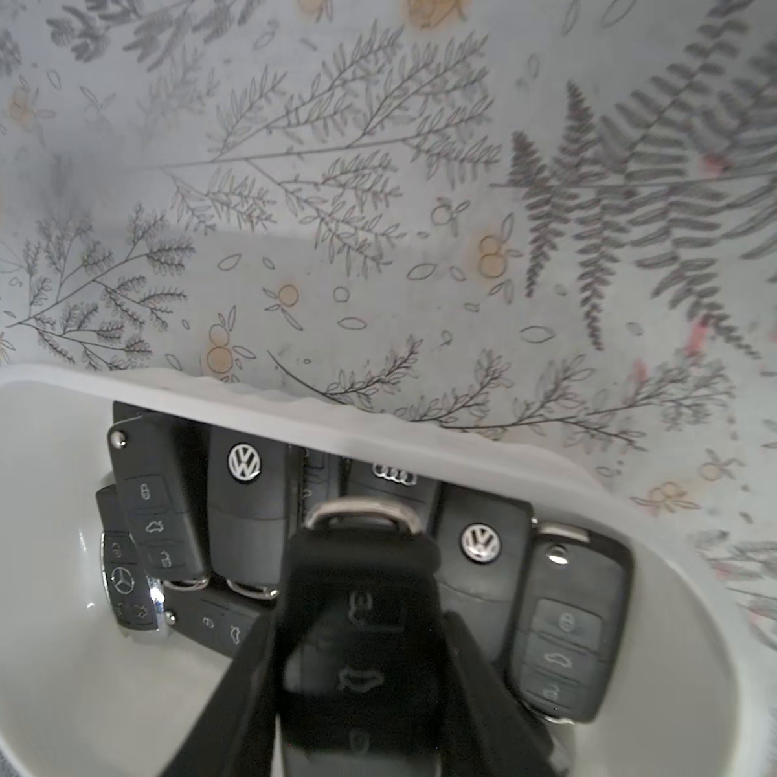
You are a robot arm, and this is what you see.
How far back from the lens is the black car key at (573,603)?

146mm

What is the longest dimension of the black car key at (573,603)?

66mm

